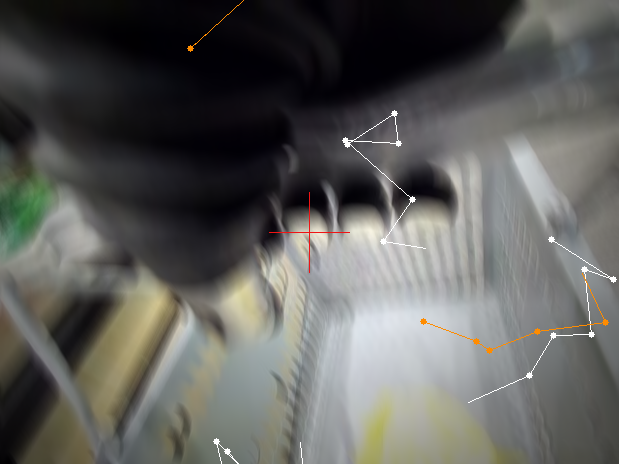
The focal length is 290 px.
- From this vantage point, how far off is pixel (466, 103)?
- Approximately 6.9 cm.
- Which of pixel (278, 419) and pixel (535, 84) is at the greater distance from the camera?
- Looks like pixel (278, 419).
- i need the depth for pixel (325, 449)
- 30.8 cm or so.
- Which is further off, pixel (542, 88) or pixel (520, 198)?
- Pixel (520, 198) is the more distant one.
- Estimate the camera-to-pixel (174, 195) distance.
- Depth: 5.5 cm.
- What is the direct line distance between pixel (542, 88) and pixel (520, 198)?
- The distance is about 14.4 cm.
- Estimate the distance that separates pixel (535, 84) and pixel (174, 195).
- Somewhere around 8.0 cm.
